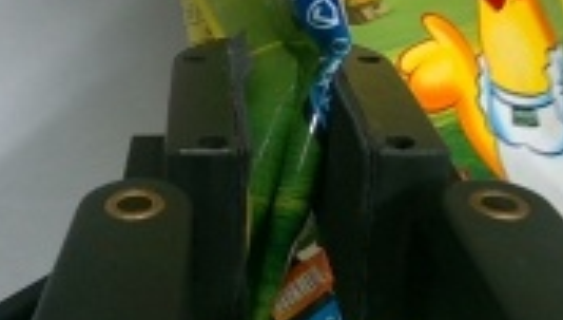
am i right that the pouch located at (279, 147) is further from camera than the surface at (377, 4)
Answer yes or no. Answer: no
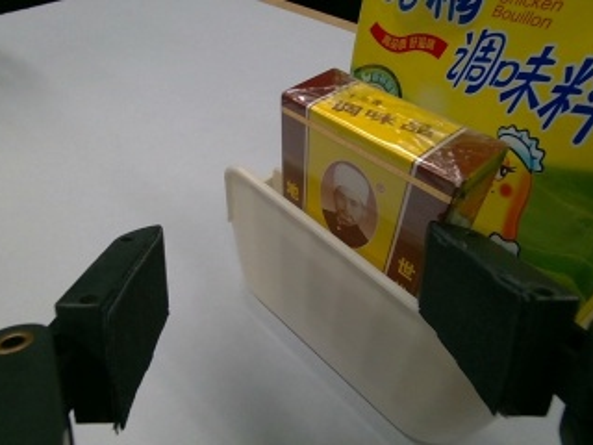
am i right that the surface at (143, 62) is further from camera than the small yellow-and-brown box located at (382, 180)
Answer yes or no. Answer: yes
